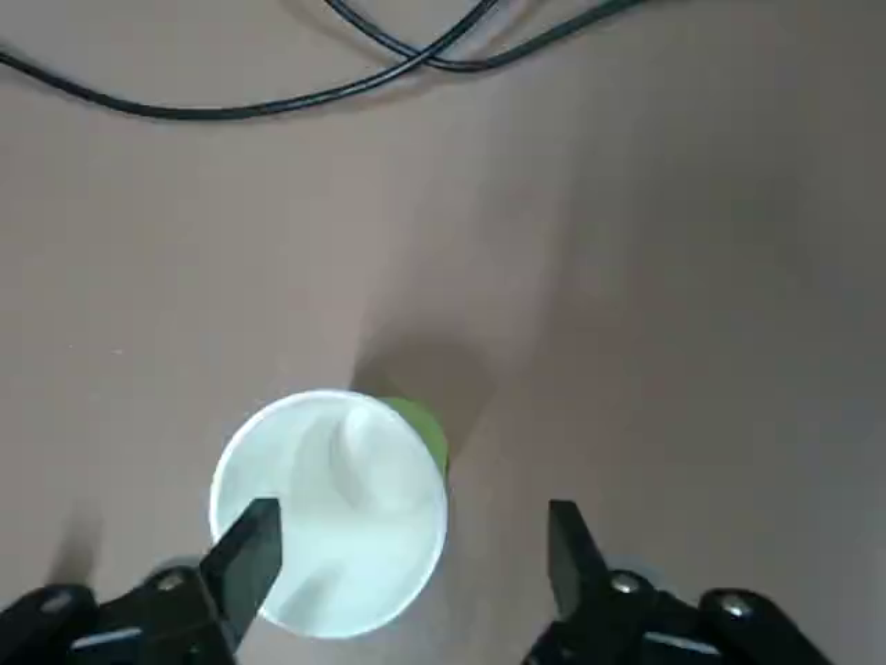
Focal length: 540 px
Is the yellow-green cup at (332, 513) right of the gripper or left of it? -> Left.
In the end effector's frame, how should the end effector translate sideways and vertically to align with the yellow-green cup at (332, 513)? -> The gripper should go 0.039 meters left and 0.029 meters down.
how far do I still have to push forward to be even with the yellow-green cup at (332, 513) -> Around 0.062 meters forward.
